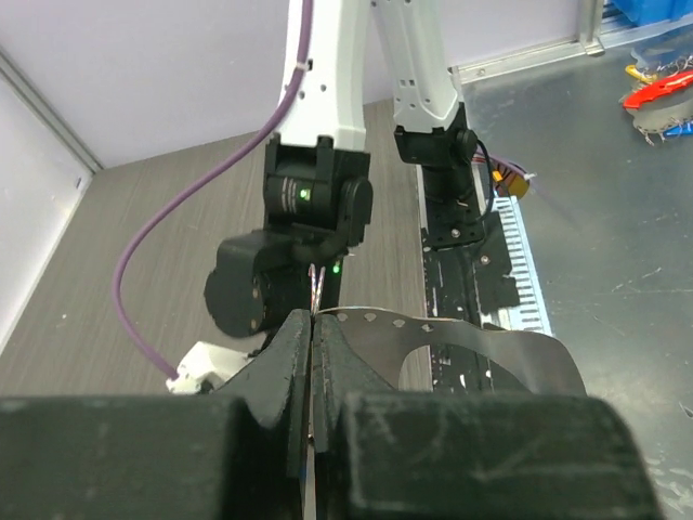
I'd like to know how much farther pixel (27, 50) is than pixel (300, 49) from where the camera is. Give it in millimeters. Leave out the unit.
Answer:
491
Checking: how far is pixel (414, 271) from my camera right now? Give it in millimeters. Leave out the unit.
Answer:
612
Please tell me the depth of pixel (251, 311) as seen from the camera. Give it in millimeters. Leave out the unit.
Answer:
310
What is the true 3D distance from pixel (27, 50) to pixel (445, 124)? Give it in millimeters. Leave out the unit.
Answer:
804
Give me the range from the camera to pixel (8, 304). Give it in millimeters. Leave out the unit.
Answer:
794
